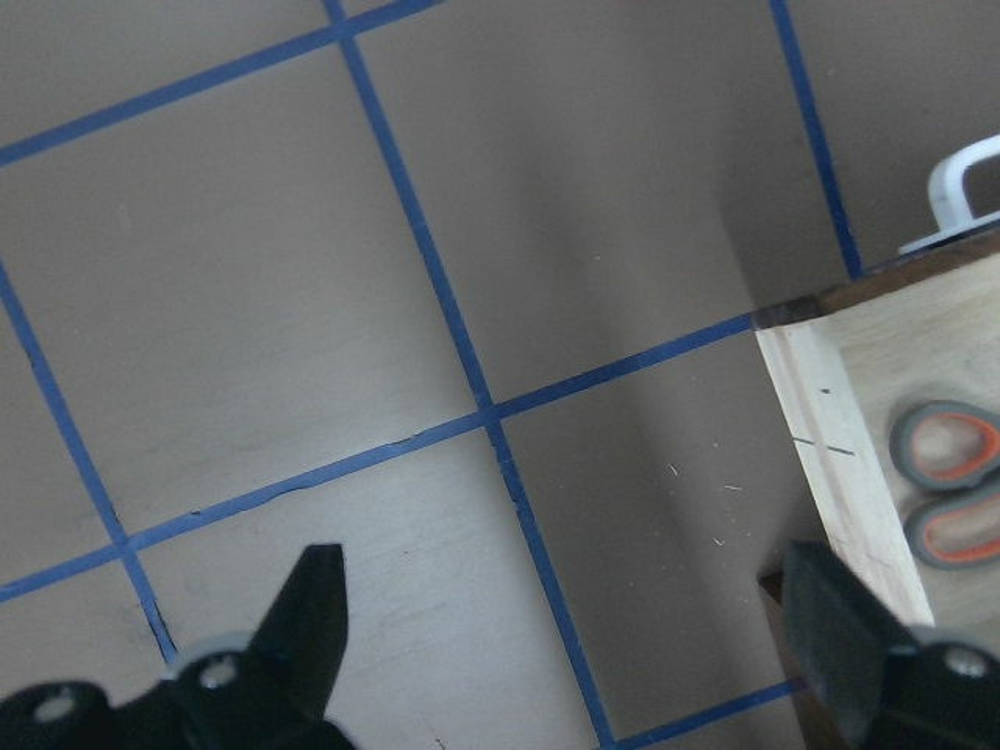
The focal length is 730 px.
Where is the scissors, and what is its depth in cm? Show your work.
Location: (946, 441)
Endpoints: (945, 400), (945, 567)
Size in the image = 567 − 400 = 167 px
Real size ≈ 7.7 cm
Depth = focal length × real size ÷ size in the image = 730 × 7.7 ÷ 167 = 33.7 cm
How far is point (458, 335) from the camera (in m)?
0.437
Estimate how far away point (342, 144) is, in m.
0.422
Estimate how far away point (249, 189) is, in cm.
42.3
